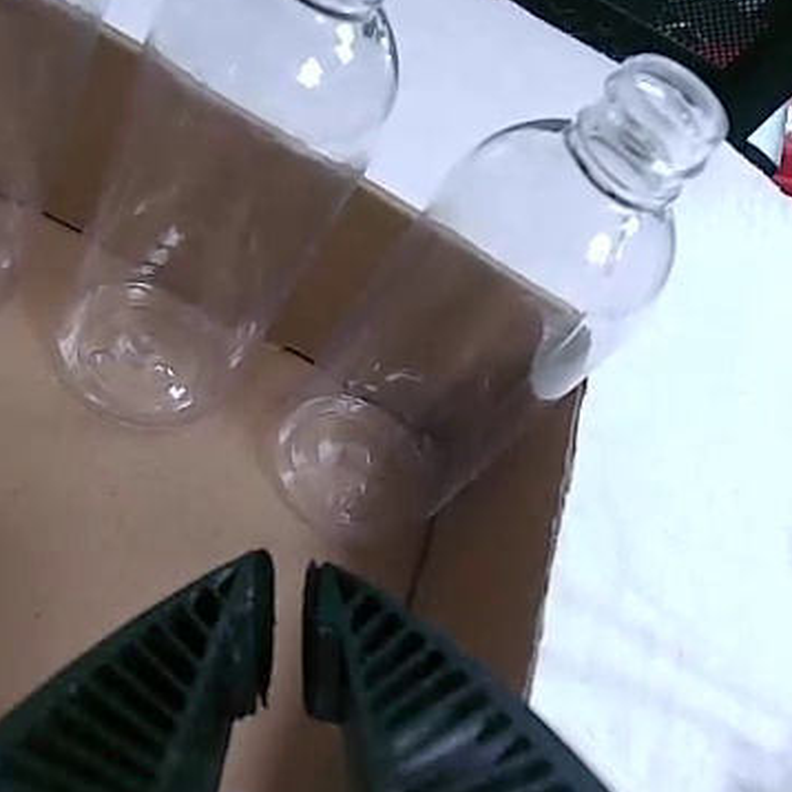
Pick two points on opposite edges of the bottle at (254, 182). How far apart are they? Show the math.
Real size: about 4.2 cm
Endpoints: (123, 141), (339, 209)
Apparent size = sqrt((339 - 123)^2 + (209 - 141)^2) = 226 px
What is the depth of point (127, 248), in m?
0.203
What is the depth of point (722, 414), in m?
0.339
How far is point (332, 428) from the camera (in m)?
0.231
